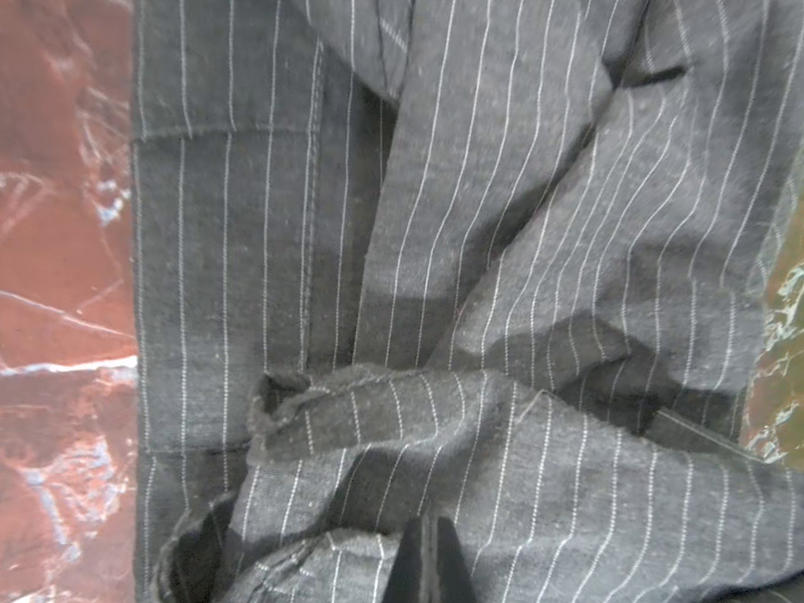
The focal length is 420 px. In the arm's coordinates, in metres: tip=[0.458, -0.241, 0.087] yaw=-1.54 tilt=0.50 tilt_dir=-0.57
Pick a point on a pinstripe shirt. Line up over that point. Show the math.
Pinstripe shirt: at (518, 220)
Going straight down, the gripper lands at: (392, 473)
Gap right in the picture ~ 0.048 m
Gap up in the picture ~ 0.074 m
Picture right, in the arm's axes = (cos(yaw), sin(yaw)) = (cos(-1.54), sin(-1.54)) = (0.031, -1.000)
Picture up, in the arm's axes = (-sin(yaw), cos(yaw)) = (1.000, 0.031)
Move = gap right * picture right + gap up * picture up = 0.048 * (0.031, -1.000) + 0.074 * (1.000, 0.031) = (0.075, -0.046) m
Goal = tip + move = (0.458, -0.241) + (0.075, -0.046) = (0.533, -0.287) m
Length of the move = sqrt(0.075**2 + (-0.046)**2) = 0.088 m
Lined up already (within 0.02 m)? 0.088 >= 0.02, so no
